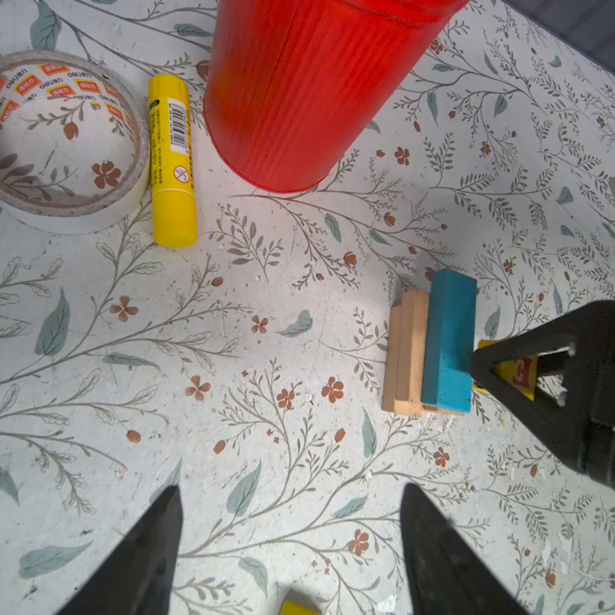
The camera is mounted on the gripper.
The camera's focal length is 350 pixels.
Input: Looking at the image, is the red pencil cup situated on the gripper's left or right?
Output: right
Input: Up or down relative to the camera picture to get the arm pointing at the red pencil cup?
Output: up
Input: Does the TCP fall short of the red pencil cup after 20 cm along its heading? (yes/no)
Output: No
